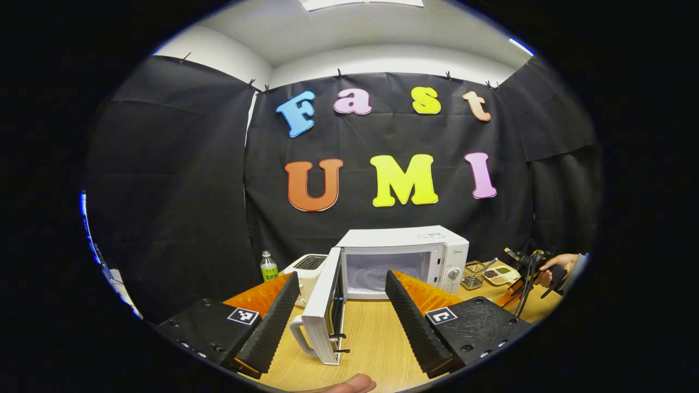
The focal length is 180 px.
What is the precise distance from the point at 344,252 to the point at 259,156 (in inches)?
31.00

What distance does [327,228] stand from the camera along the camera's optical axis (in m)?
0.846

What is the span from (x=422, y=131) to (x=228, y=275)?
4.502ft

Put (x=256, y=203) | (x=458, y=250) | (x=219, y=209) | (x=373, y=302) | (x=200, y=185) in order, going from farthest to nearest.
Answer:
(x=256, y=203), (x=219, y=209), (x=200, y=185), (x=373, y=302), (x=458, y=250)

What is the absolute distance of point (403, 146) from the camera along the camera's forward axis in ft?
2.682

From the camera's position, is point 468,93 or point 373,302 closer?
point 373,302

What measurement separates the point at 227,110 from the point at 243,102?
150 millimetres

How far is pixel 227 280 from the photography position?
694 millimetres

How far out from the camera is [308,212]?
85.9cm

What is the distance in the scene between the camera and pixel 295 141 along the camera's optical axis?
0.882 m

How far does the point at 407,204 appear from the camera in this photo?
79.9cm

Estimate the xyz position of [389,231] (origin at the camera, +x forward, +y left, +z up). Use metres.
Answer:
(0.652, -0.165, -0.143)

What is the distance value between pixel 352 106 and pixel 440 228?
0.848 meters

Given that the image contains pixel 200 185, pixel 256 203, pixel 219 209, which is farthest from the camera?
pixel 256 203

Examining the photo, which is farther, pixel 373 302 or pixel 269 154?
pixel 269 154

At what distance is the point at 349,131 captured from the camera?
0.863 metres

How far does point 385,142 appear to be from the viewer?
2.745 feet

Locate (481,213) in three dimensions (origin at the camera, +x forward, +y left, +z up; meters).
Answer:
(0.701, -0.695, -0.087)

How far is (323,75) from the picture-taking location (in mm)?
1050

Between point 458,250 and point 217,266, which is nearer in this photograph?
point 458,250

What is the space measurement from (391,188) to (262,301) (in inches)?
31.27

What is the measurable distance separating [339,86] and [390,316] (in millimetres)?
1302

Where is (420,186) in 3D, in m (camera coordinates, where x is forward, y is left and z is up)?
(0.793, -0.355, 0.065)
